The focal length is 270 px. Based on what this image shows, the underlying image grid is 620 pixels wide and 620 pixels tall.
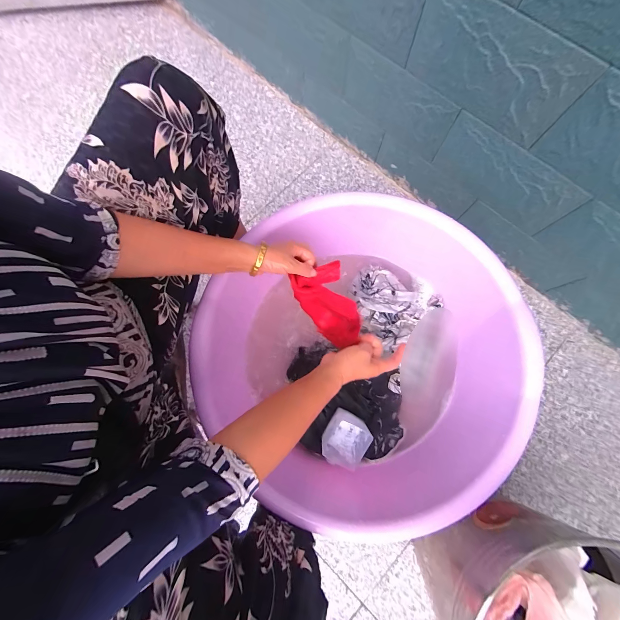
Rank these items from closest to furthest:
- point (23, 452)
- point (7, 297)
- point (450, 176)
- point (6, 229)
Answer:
point (23, 452), point (7, 297), point (6, 229), point (450, 176)

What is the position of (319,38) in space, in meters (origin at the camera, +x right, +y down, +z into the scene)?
(0.021, -0.592, 0.583)

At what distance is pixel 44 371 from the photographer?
19.4 centimetres

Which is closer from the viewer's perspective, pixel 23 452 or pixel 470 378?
pixel 23 452

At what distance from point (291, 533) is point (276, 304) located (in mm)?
407

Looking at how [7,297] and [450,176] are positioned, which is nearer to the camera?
[7,297]

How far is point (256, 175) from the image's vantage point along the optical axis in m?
0.74

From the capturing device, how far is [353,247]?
62.5 cm

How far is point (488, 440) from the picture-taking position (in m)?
0.44

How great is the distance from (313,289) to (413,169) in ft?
1.47

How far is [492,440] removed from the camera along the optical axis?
1.433ft

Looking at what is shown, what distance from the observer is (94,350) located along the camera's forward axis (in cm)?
25.0

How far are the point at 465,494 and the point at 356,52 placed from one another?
0.84 meters

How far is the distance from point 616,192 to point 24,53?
152.8 centimetres

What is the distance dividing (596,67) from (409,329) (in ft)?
1.52

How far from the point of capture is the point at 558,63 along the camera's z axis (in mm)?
368

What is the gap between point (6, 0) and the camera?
796 millimetres

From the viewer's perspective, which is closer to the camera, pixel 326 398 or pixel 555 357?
pixel 326 398

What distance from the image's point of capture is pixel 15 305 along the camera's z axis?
0.19 m

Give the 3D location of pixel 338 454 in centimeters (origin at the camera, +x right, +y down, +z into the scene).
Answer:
(5.7, 28.4, 52.5)

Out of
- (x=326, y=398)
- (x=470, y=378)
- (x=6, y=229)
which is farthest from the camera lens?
(x=470, y=378)

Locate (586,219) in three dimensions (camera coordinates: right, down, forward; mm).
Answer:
(497, -163, 481)
